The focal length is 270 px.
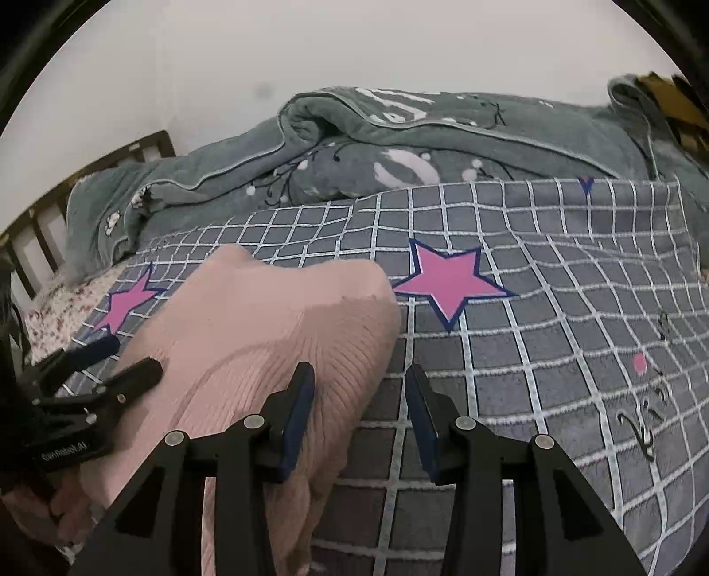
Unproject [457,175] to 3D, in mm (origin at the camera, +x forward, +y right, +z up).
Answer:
(339, 137, 179)

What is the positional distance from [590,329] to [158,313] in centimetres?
35.3

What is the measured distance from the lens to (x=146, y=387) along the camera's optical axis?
124 mm

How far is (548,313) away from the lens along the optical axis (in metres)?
0.186

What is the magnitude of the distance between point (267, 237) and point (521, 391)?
0.359 m

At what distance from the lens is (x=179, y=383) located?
0.128 metres

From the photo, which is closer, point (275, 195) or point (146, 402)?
point (146, 402)

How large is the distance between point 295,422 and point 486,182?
1.161 ft

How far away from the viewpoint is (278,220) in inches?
15.34

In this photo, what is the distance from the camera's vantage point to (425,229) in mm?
315

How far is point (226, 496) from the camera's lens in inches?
1.80

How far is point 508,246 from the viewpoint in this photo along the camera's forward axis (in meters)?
0.268

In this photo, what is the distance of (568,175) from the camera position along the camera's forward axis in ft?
0.865

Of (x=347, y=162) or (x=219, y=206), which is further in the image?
(x=219, y=206)

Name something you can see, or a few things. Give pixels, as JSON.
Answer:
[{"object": "headboard", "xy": [45, 201]}]

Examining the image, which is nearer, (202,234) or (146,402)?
(146,402)

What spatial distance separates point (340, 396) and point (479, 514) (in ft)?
0.280

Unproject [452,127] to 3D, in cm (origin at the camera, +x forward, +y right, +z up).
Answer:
(32.6, 13.6, 25.6)
